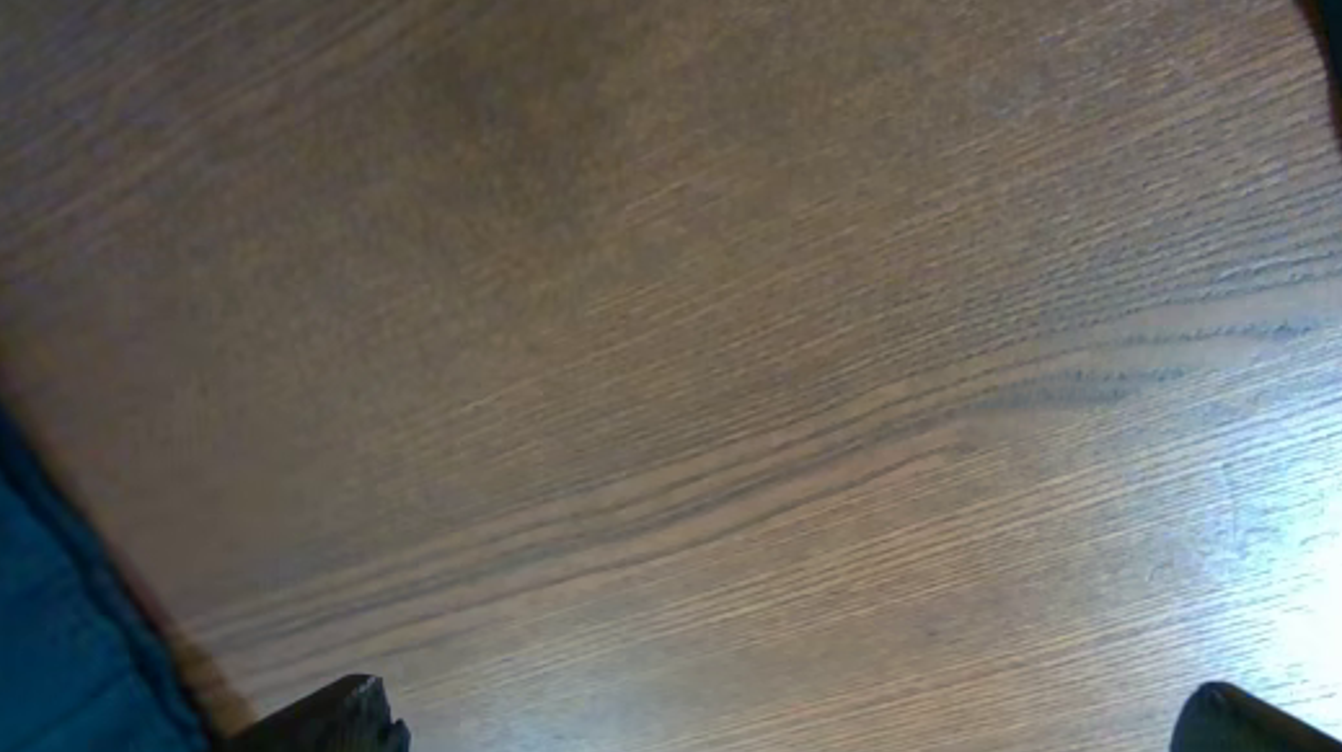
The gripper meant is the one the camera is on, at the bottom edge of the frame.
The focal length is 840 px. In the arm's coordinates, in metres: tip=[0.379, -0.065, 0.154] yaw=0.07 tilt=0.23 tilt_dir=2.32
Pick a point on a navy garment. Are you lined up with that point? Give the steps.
Navy garment: pixel (81, 719)
Spot straight below the gripper: (866, 399)
Gap right in the picture ≈ -0.308 m
Gap up in the picture ≈ -0.146 m
Picture right, in the arm's axes = (cos(yaw), sin(yaw)) = (cos(0.07), sin(0.07)) = (0.998, 0.070)
Picture up, in the arm's axes = (-sin(yaw), cos(yaw)) = (-0.070, 0.998)
Move = gap right * picture right + gap up * picture up = -0.308 * (0.998, 0.070) + (-0.146) * (-0.070, 0.998) = (-0.297, -0.167) m
Goal = tip + move = (0.379, -0.065) + (-0.297, -0.167) = (0.082, -0.232) m
Length of the move = sqrt((-0.297)^2 + (-0.167)^2) = 0.341 m
Lined up (within 0.02 m)? 0.341 >= 0.02, so no
